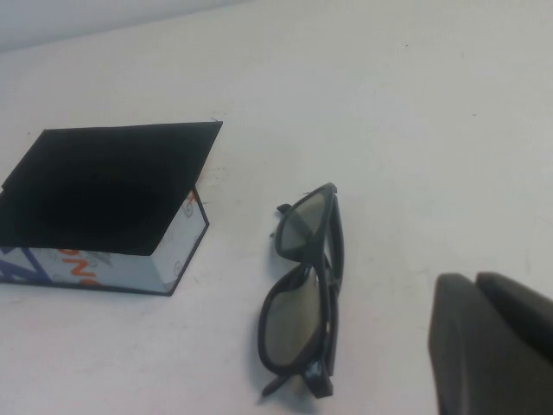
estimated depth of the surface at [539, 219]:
320 millimeters
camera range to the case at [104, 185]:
379 millimeters
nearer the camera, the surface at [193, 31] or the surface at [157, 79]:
the surface at [157, 79]
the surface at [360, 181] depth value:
387 millimeters
